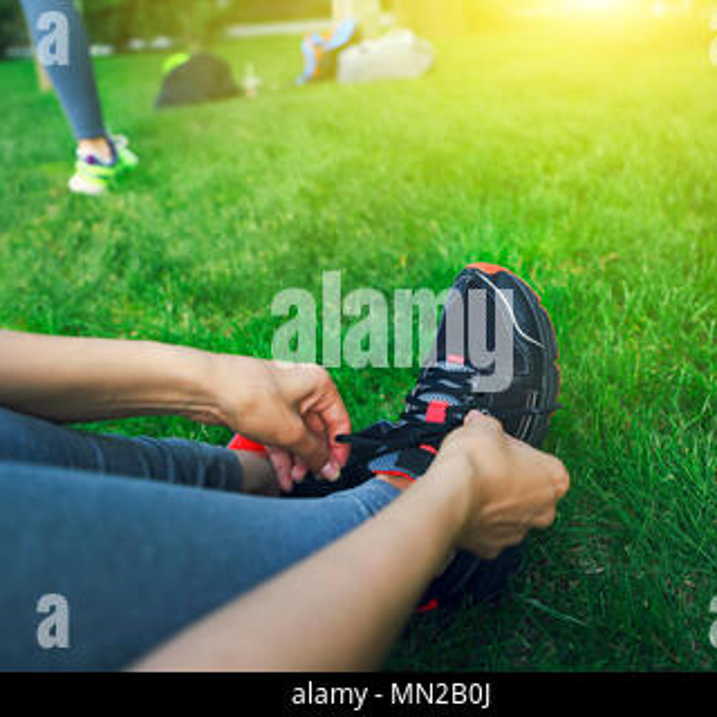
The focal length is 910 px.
- nearer to lens (the dark object on grass seen at 198,81 / the green sneaker seen at 101,171): The green sneaker
